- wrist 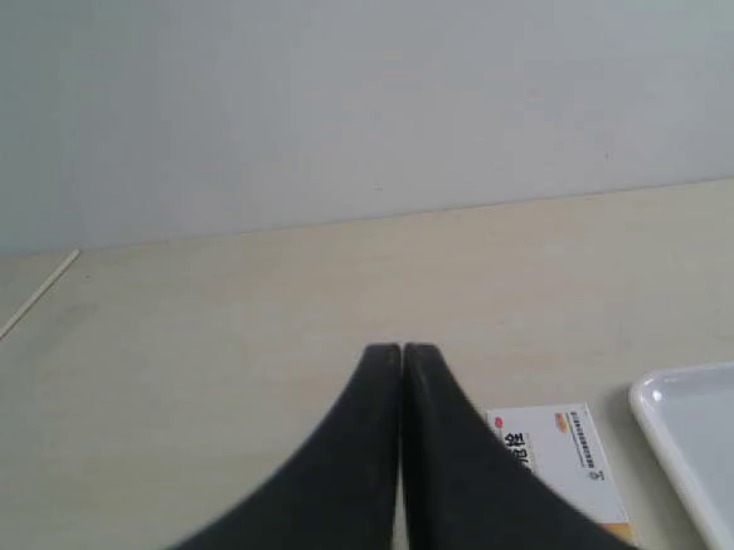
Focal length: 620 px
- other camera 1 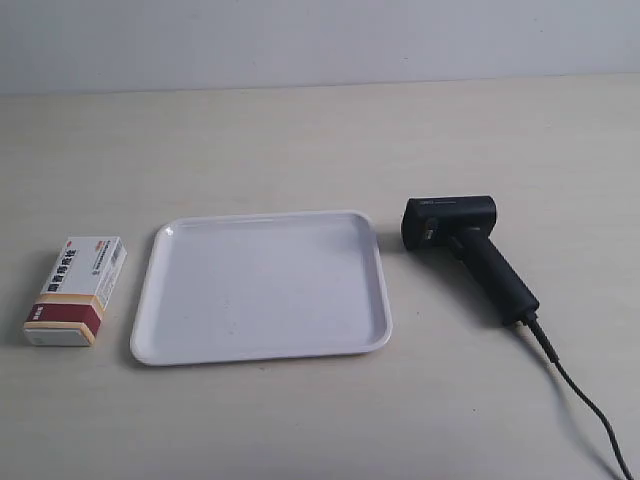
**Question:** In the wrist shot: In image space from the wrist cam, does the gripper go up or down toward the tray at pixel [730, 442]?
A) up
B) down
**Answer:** B) down

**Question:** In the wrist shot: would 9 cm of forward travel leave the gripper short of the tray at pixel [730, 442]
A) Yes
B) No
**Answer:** A) Yes

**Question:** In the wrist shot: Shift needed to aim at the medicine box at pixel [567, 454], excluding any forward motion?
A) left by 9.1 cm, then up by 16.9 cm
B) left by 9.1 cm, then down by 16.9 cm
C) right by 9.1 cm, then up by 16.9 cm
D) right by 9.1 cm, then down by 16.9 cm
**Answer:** D) right by 9.1 cm, then down by 16.9 cm

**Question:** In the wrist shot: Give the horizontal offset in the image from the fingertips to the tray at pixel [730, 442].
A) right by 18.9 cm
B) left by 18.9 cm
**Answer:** A) right by 18.9 cm

